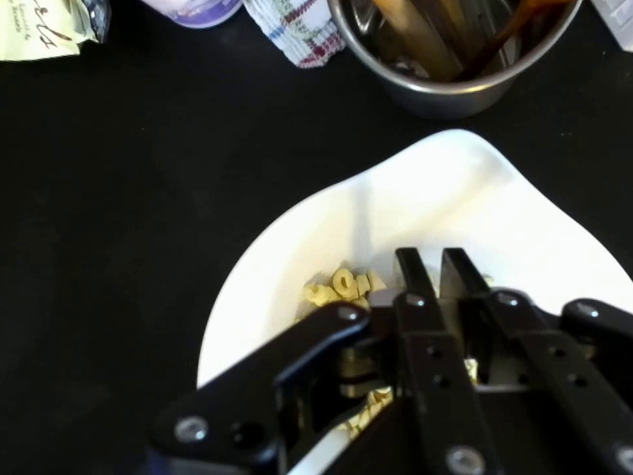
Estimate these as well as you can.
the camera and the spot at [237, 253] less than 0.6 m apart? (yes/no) yes
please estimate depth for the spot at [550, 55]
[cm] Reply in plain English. The spot at [550, 55] lies at roughly 40.6 cm from the camera.
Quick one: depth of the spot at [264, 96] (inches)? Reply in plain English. In this image, the depth of the spot at [264, 96] is roughly 18.3 in.
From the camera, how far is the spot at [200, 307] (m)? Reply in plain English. In camera coordinates, the spot at [200, 307] has a depth of 0.496 m.
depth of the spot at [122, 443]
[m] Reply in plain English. The depth of the spot at [122, 443] is 0.535 m.
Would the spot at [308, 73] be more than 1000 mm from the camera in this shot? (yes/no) no
